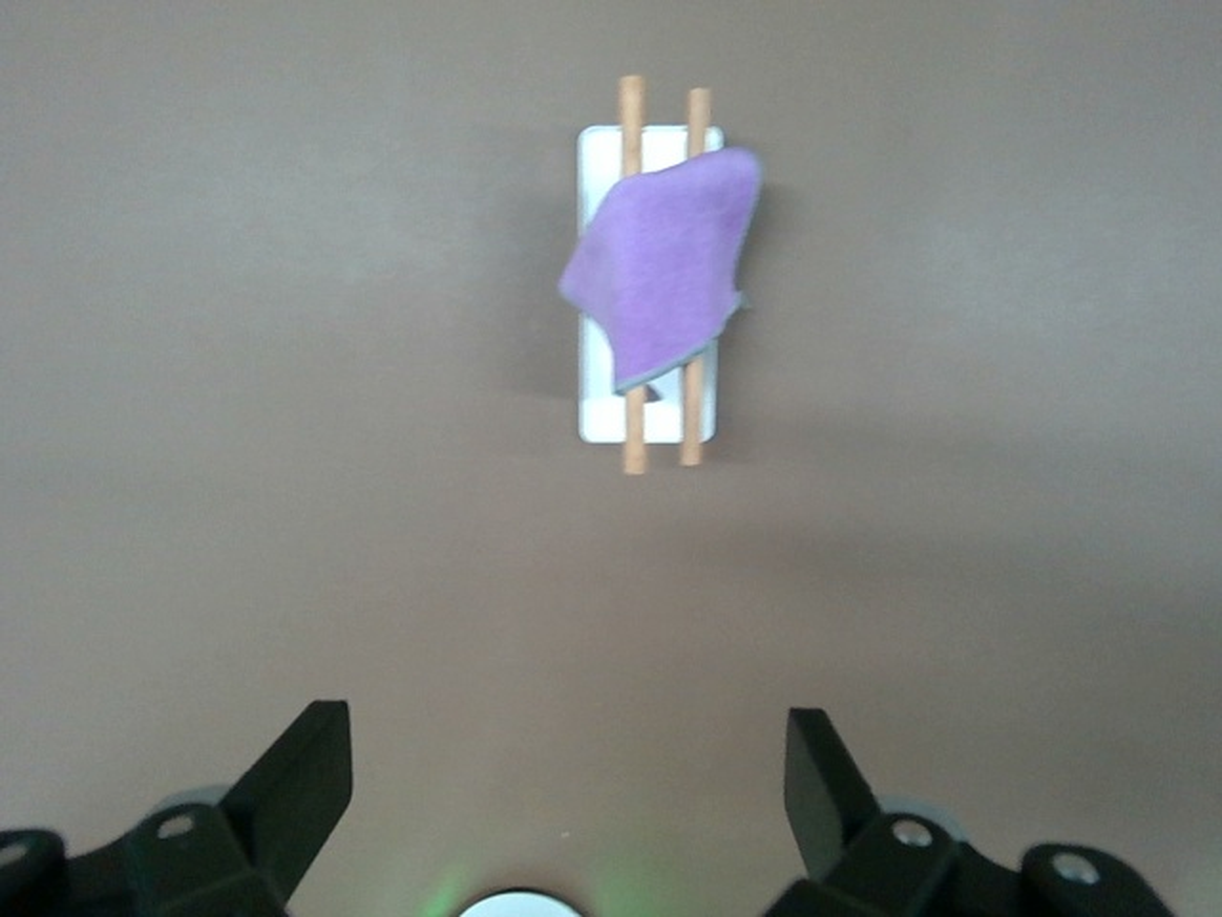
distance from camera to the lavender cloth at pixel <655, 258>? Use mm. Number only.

451

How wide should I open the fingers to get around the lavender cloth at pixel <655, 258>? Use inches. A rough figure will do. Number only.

5

